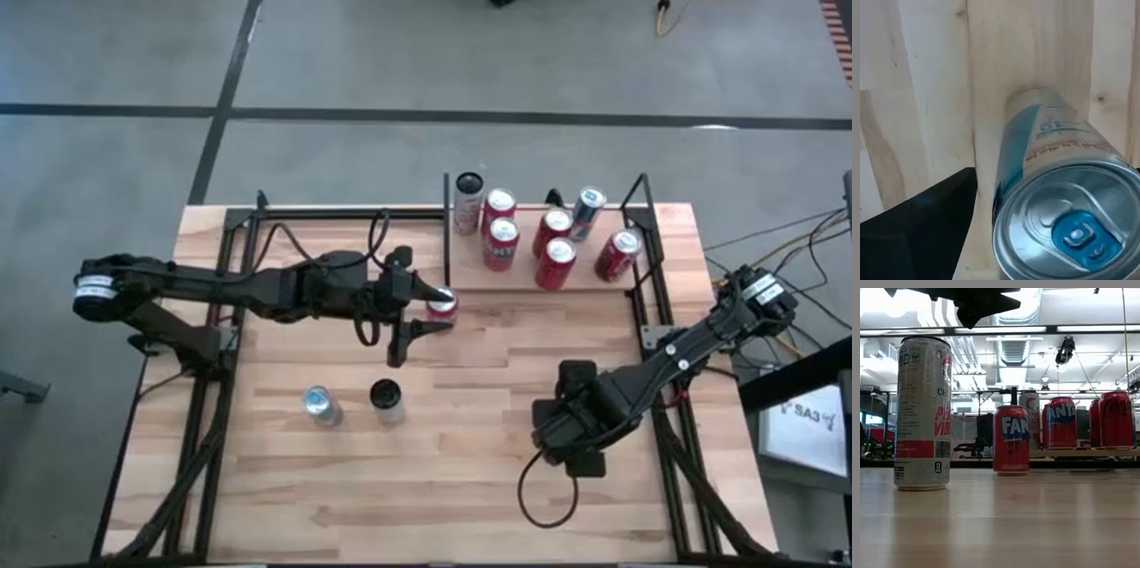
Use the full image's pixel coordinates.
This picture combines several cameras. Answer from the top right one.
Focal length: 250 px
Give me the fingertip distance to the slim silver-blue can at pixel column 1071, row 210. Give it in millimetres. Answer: 34 mm
